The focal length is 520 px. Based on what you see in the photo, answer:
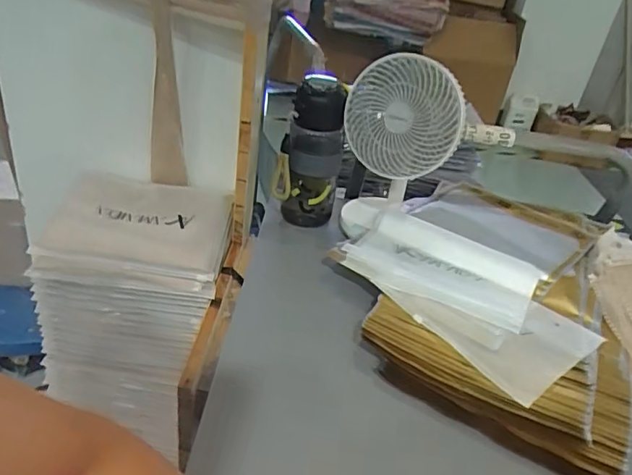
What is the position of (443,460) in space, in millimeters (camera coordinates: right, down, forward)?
(131, 228, 538)

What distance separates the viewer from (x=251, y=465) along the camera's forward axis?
59.3 centimetres

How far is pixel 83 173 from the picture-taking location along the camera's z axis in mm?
738

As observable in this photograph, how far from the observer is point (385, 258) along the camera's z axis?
69.4cm

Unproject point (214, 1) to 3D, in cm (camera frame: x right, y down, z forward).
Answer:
(-11.1, -25.8, 57.3)

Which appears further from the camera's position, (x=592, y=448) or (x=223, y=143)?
(x=223, y=143)

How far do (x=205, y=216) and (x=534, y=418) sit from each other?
1.484ft

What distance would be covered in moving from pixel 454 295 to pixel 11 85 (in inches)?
25.46

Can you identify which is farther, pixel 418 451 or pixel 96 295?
pixel 96 295

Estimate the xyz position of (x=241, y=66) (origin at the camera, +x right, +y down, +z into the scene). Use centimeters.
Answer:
(-8.7, -20.1, 61.6)

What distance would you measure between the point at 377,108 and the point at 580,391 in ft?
1.368

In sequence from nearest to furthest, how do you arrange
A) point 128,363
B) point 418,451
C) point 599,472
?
point 599,472 < point 418,451 < point 128,363

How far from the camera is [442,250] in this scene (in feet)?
2.395

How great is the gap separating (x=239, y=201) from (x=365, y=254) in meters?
0.184

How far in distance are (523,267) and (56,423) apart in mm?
596

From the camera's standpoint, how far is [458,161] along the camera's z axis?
44.85 inches

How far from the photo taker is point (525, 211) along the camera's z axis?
86.6 centimetres

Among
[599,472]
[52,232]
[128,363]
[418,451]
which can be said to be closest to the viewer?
[599,472]

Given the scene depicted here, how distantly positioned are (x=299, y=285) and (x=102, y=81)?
0.375 metres

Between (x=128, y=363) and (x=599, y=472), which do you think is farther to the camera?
(x=128, y=363)

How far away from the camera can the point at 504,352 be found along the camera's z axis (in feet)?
1.884

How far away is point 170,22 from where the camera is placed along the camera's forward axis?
0.606 metres

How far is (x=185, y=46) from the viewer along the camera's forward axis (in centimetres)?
64.3
